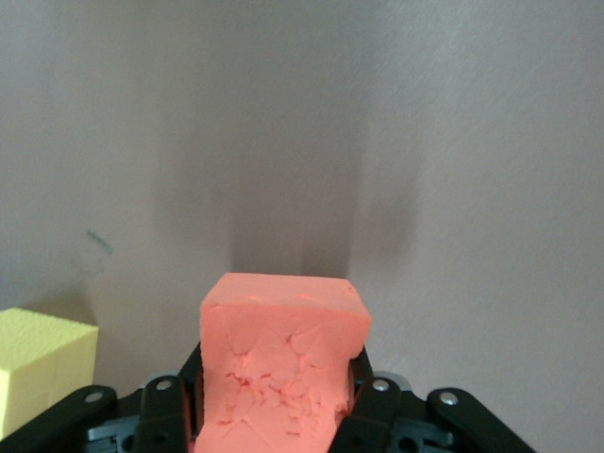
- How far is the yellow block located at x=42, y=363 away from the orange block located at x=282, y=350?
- 143 millimeters
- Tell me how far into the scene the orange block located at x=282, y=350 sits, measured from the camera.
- 121 millimeters
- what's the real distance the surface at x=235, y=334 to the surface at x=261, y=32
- 163 millimeters
